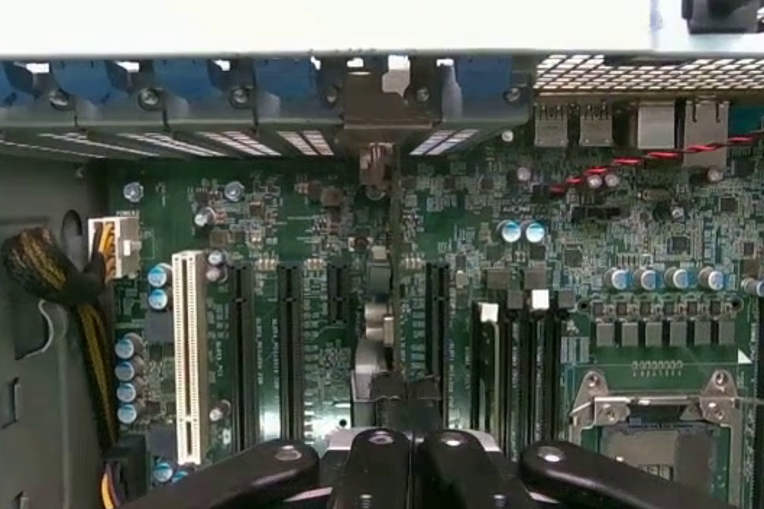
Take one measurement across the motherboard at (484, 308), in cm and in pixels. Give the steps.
Physical size ~ 27.4 cm
Edges: (115, 294), (759, 319)
Size in pixels = sqrt((759 - 115)**2 + (319 - 294)**2) = 644 px
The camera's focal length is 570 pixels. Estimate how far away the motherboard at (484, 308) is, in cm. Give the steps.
Depth = focal length * physical size / size in pixels = 570 * 27.4 / 644 = 24.3 cm
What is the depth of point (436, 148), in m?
0.196
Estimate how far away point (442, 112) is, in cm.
12.8
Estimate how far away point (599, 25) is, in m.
0.087
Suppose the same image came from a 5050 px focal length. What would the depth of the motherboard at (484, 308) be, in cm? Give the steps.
Depth = focal length * physical size / size in pixels = 5050 * 27.4 / 644 = 214.9 cm
